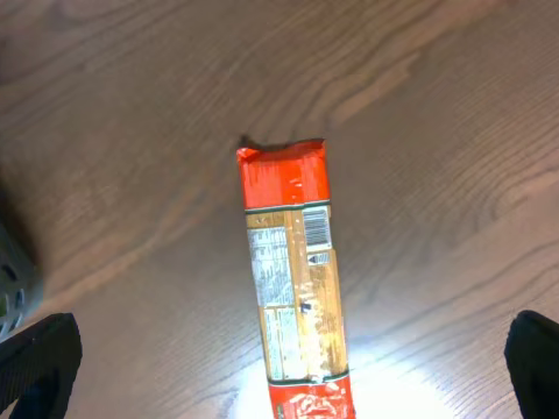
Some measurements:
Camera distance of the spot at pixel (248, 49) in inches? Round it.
16
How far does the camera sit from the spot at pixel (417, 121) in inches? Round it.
16
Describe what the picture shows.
A long, narrow wrapped packet with red ends lies on a brown wood-grain surface, with dark gripper tips at the lower left and right edges and a grey object at the left.
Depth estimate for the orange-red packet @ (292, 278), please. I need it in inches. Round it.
15
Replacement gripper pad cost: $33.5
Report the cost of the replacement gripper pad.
The replacement gripper pad costs $33.5.
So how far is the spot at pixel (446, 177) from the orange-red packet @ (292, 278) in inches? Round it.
8
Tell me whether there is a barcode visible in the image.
Yes, there is.
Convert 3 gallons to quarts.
12 quarts.
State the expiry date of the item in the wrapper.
Can't tell from the photo.
